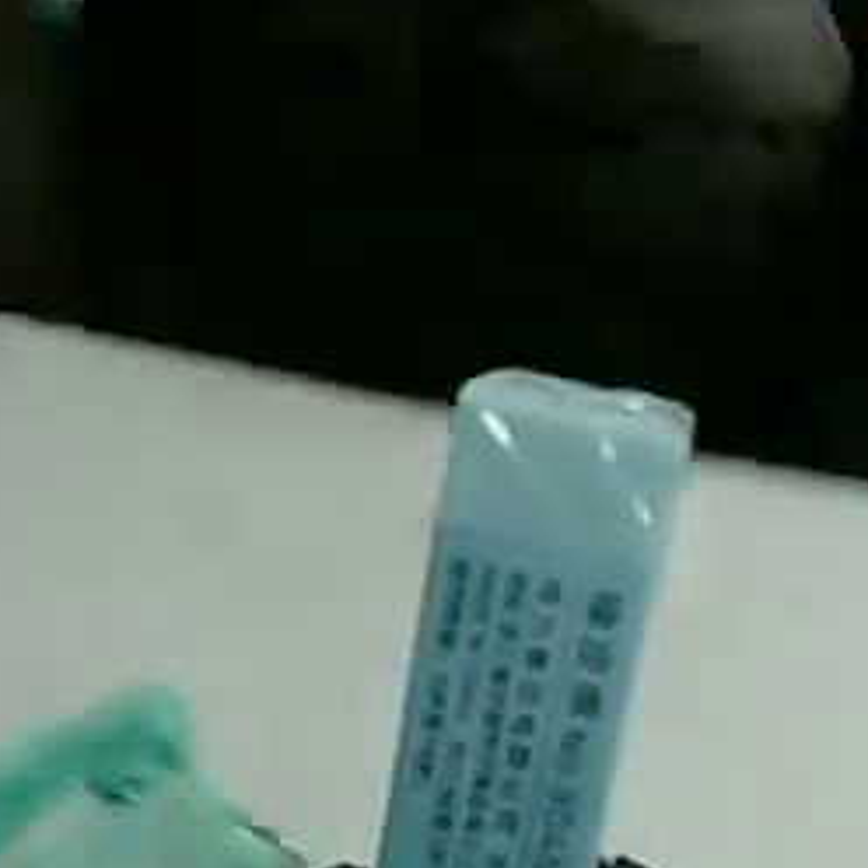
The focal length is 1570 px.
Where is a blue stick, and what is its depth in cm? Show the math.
Position in the image: (544, 659)
Edges: (397, 759), (605, 807)
Apparent size = √((605 - 397)² + (807 - 759)²) = 213 px
Physical size ≈ 1.8 cm
Distance from the camera = focal length · physical size / apparent size = 1570 · 1.8 / 213 = 13.3 cm
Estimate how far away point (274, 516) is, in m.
0.53
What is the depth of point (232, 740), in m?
0.47
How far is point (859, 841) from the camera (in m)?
0.48
